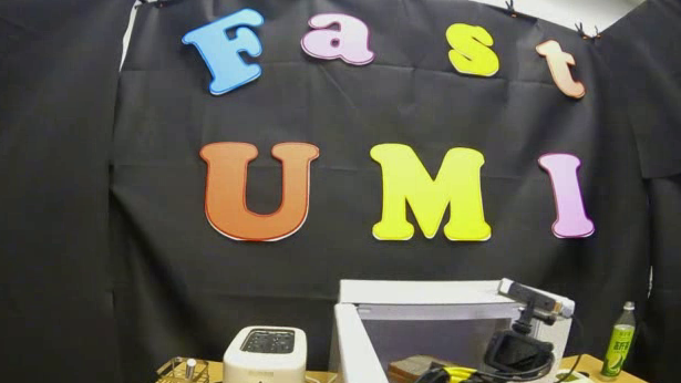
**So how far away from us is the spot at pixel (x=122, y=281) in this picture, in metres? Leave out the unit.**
0.714

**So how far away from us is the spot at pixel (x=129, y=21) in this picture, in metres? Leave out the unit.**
0.851

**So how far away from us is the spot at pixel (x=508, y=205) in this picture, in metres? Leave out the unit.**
0.930

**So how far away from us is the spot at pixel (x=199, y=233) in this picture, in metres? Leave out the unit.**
0.803

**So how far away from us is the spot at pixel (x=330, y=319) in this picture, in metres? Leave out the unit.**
0.810

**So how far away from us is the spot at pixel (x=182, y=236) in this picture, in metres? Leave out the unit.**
0.787

